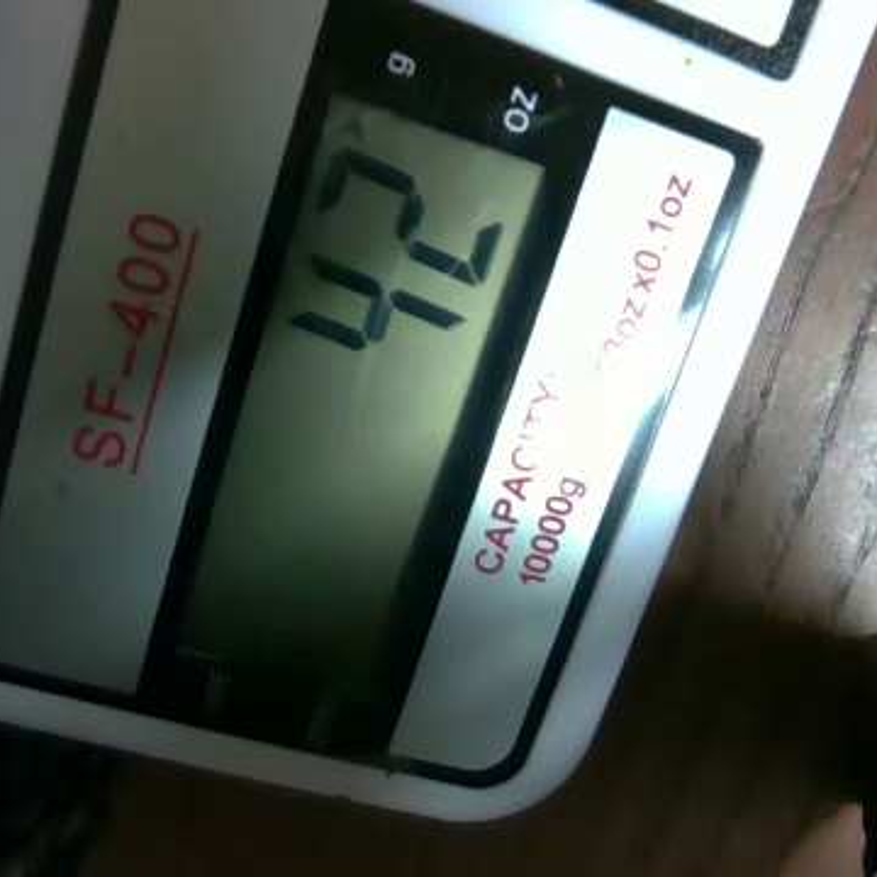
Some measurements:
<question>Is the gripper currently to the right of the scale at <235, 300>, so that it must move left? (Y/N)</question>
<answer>Y.</answer>
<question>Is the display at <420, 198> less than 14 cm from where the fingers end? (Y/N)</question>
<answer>Y.</answer>
